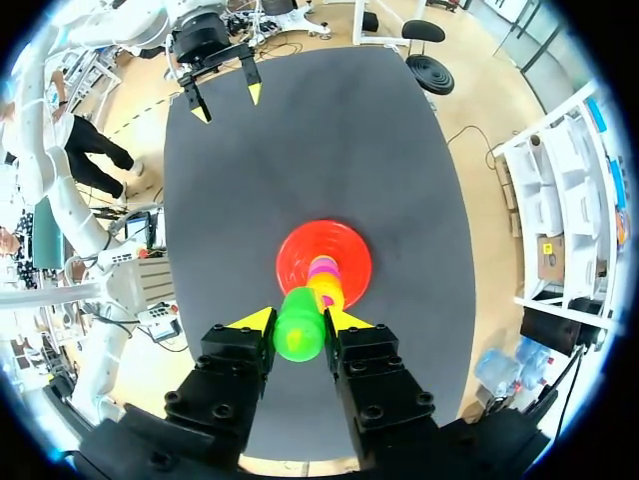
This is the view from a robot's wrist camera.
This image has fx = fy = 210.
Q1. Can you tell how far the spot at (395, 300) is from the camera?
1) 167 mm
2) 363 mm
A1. 2

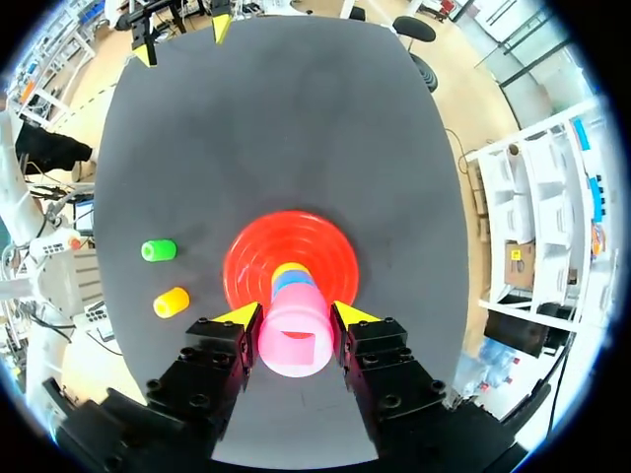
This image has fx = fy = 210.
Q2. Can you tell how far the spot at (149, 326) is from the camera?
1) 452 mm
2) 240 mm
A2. 2

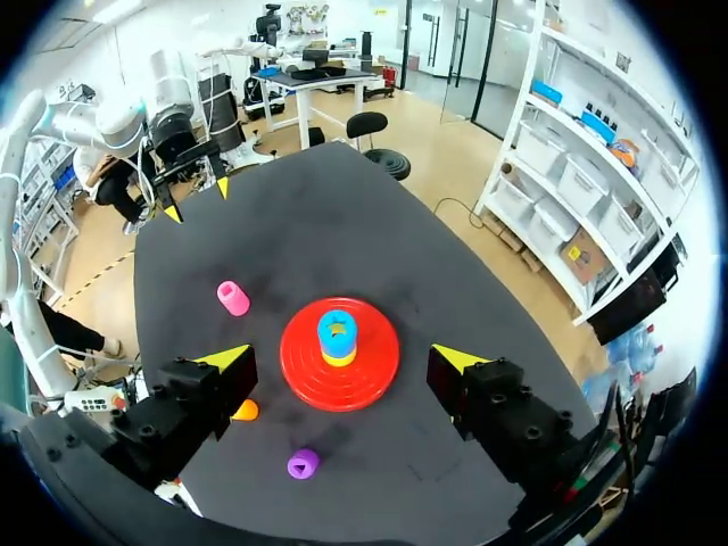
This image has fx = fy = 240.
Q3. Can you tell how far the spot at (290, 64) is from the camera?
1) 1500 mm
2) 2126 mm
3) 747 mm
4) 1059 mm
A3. 1

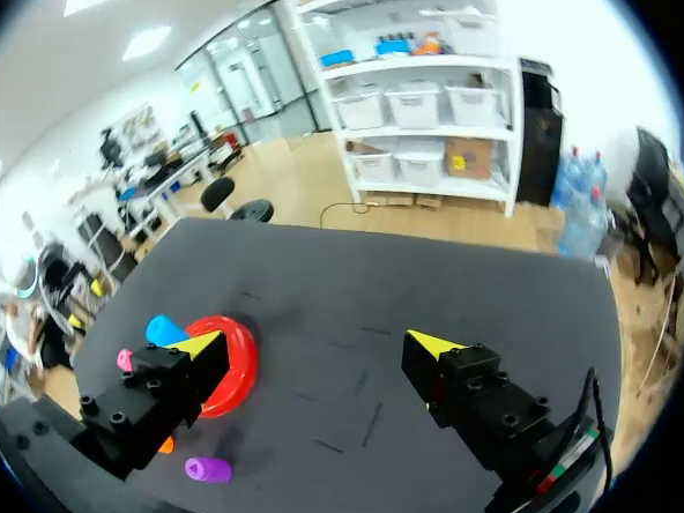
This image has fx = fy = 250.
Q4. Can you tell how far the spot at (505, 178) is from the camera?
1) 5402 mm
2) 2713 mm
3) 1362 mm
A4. 3

